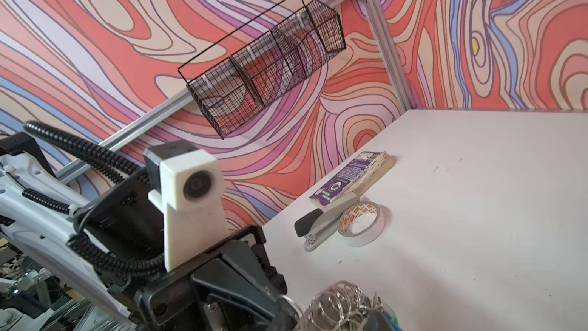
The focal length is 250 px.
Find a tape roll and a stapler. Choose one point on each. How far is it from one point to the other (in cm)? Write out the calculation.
Tape roll: pixel (363, 218), depth ≈ 50.1 cm
Stapler: pixel (317, 225), depth ≈ 51.6 cm
Offset in the image plane ≈ 9.1 cm
Depth offset = 51.6 - 50.1 = 1.5 cm
Total distance = √(offset in the image plane² + depth offset²) = √(9.1² + 1.5²) = 9.2 cm
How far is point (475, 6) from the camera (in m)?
0.530
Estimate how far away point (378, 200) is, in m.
0.536
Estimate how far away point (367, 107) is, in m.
0.823
